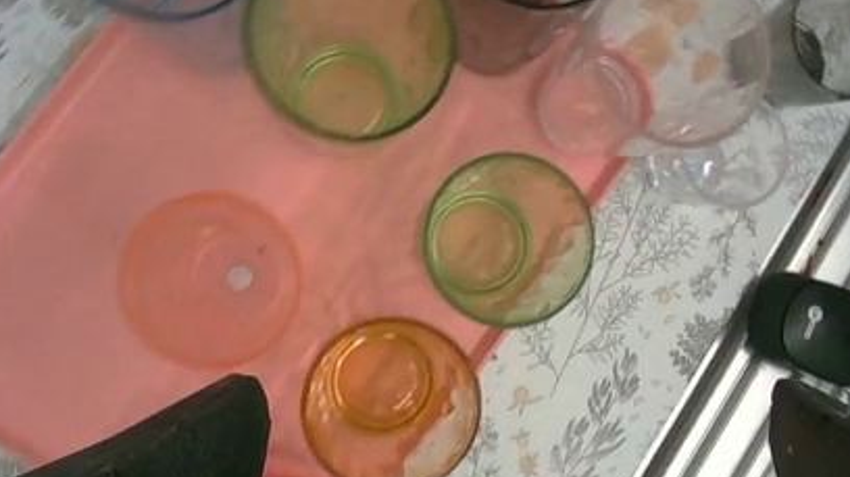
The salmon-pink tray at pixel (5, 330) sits 382 millimeters from the gripper's fingertips.
